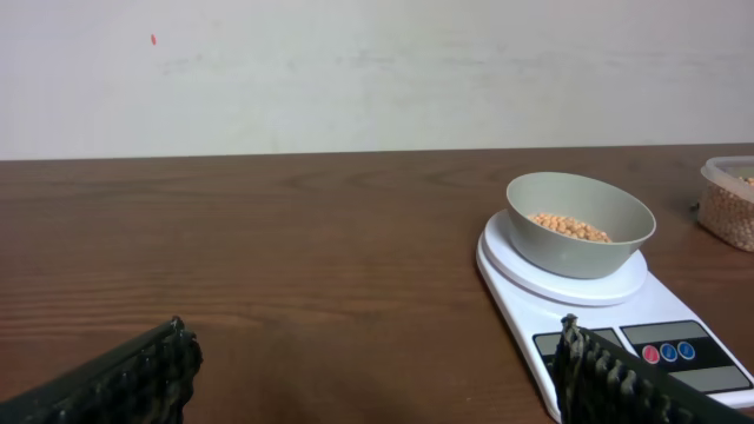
Q1. Robot, how far forward along the gripper's pointing direction is the bowl near (x=563, y=194) from your fingertips, in inches?
A1. 10.8 in

Q2. The scale near (x=624, y=305) within 20 in of the fingers' ends?
A2. yes

Q3. Tell me the sideways offset of the bowl near (x=563, y=194) relative to the end effector. Answer in inches.
A3. right 7.2 in

